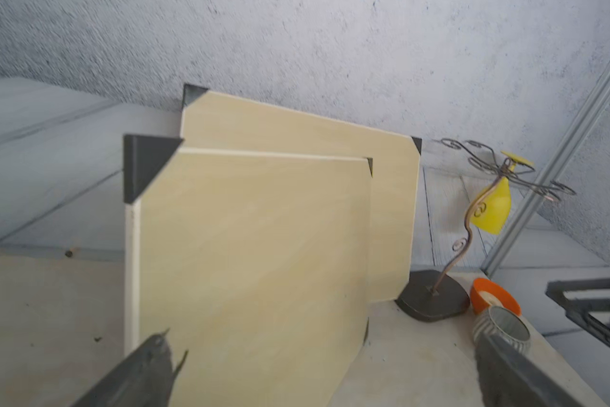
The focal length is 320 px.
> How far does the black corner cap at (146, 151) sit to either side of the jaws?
88 mm left.
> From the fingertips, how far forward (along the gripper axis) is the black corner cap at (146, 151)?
Around 90 mm.
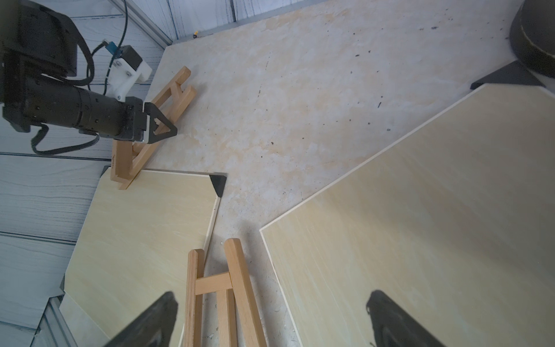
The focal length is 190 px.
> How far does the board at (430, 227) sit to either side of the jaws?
144 mm right.
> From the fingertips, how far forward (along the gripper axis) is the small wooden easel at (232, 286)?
Around 93 mm.
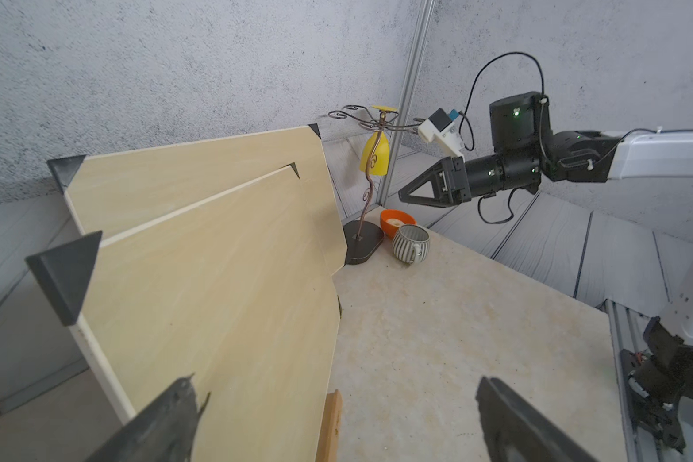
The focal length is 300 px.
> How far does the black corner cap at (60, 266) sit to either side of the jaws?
114 mm left.
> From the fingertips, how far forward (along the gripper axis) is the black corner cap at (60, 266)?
Around 41 mm.
